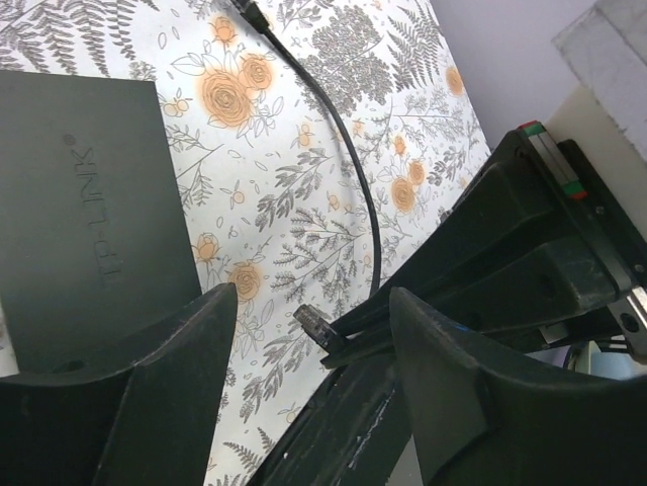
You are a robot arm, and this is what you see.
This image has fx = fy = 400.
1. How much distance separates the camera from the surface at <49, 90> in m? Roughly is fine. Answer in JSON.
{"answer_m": 0.21}
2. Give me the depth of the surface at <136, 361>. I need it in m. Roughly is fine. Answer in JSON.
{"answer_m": 0.08}
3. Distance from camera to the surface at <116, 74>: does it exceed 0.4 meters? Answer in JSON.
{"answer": false}
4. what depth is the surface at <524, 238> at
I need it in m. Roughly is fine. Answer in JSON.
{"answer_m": 0.13}
